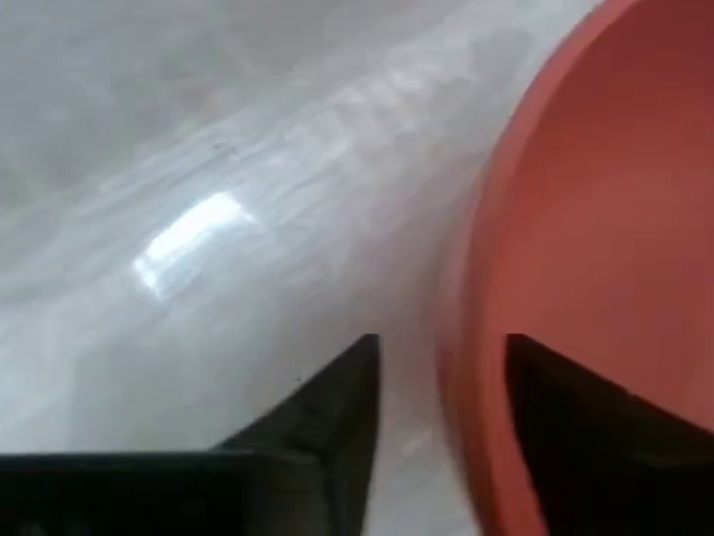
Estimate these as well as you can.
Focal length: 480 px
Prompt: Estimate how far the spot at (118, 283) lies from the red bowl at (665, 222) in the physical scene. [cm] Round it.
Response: I'd say 16cm.

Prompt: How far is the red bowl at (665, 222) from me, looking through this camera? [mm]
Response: It's about 140mm away.

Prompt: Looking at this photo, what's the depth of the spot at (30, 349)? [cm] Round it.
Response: I'd estimate 13cm.

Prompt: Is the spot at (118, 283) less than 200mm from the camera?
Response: yes

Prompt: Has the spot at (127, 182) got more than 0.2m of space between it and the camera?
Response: no

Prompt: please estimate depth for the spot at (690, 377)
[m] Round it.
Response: About 0.14m.

